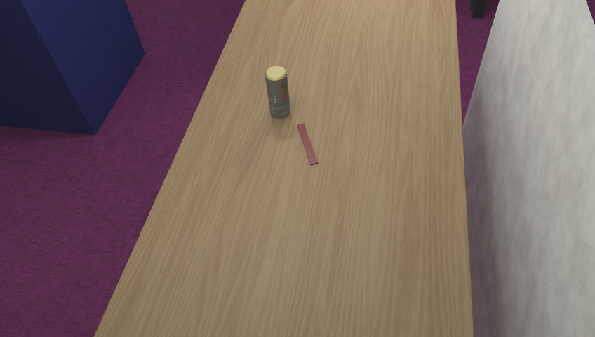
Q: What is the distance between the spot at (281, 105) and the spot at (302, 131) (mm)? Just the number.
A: 84
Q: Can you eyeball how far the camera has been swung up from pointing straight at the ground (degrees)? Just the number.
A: 40
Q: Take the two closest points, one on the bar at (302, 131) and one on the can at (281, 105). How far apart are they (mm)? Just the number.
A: 39
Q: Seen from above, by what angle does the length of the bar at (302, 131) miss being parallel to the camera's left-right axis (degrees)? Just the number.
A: 76
